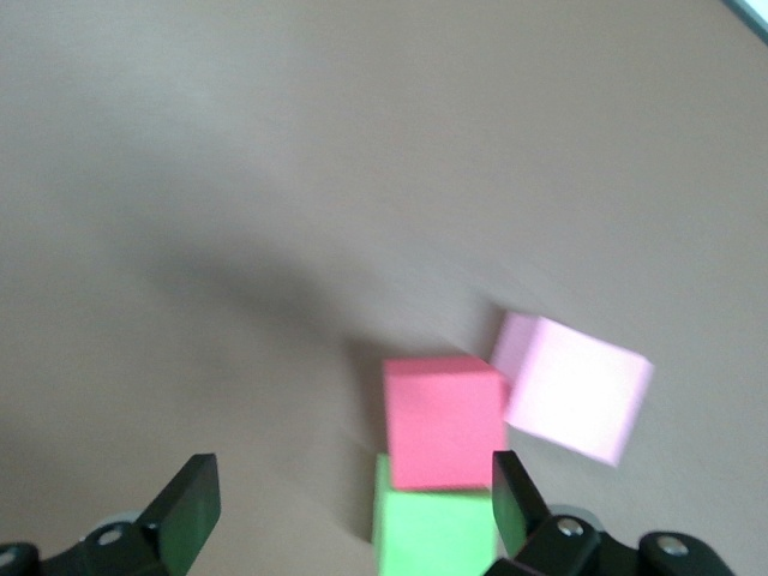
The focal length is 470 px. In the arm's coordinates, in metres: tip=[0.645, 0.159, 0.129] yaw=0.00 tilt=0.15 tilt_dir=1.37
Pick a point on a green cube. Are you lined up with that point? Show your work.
Green cube: pixel (435, 529)
Where the gripper would land: (362, 389)
Offset right in the image ≈ 0.037 m
Offset up in the image ≈ -0.061 m
Image right, in the arm's axes = (cos(yaw), sin(yaw)) = (cos(0.00), sin(0.00)) = (1.000, 0.000)
Image up, in the arm's axes = (-sin(yaw), cos(yaw)) = (0.000, 1.000)
Move = offset right × image right + offset up × image up = 0.037 × (1.000, 0.000) + (-0.061) × (0.000, 1.000) = (0.037, -0.061) m
New position = tip + move = (0.645, 0.159) + (0.037, -0.061) = (0.682, 0.098) m
Distance to move = √(0.037² + (-0.061)²) = 0.071 m
Lined up (within 0.02 m)? 0.071 ≥ 0.02, so no
